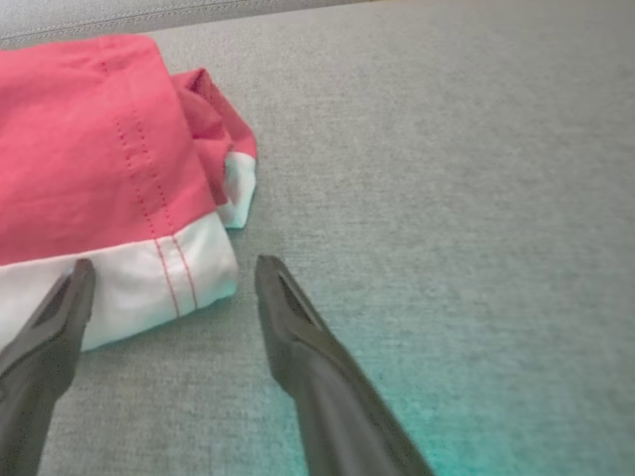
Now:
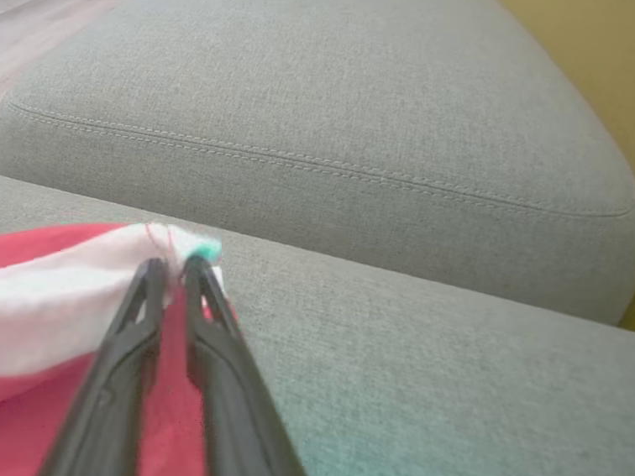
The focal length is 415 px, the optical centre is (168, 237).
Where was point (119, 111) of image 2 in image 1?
[14, 24]
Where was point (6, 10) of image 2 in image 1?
out of view
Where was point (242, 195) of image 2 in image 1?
hidden
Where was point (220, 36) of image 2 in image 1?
out of view
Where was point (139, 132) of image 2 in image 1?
[31, 33]
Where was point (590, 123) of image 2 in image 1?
out of view
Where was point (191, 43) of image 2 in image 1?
out of view
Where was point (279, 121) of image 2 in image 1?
out of view
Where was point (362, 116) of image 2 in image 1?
out of view
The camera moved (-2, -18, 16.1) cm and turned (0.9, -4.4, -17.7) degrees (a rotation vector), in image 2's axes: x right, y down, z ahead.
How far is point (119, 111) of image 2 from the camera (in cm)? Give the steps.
Match in image 1: (14, 24)
Lens distortion: small
Without the rotation = (14, 24) rotated by (-0.9, 4.4, 17.7) degrees = (118, 5)
Shift in y = 5 - 111 = -106 px
Pixels from centre = 5 - 237 = -232 px
Depth = (focal length · move down - pixels from centre · move ahead) / shift = (415 · (-18) - (-232) · 16.1) / (-106) = (-7470 - (-3735.2)) / (-106) = -3734.8 / (-106) = 35.2 cm
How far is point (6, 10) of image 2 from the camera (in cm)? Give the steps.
Match in image 1: out of view, so can't triangulate
Depth by eye ≈ 174.3 cm
